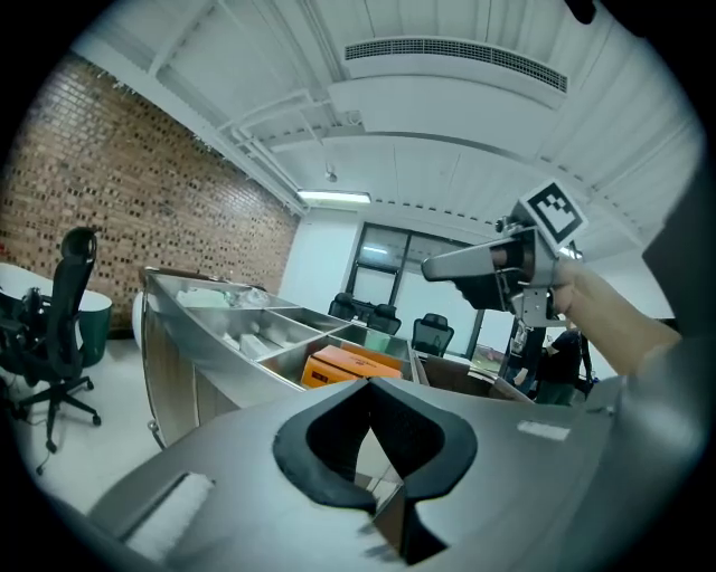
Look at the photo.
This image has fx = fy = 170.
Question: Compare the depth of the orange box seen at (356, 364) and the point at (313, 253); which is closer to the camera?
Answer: orange box seen at (356, 364)

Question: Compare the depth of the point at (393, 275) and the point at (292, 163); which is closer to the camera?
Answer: point at (292, 163)

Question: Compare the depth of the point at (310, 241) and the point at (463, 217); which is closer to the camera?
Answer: point at (463, 217)

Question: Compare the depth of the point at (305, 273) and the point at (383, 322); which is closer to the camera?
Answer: point at (383, 322)

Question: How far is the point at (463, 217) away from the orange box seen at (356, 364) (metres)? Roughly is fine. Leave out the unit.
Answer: 3.1

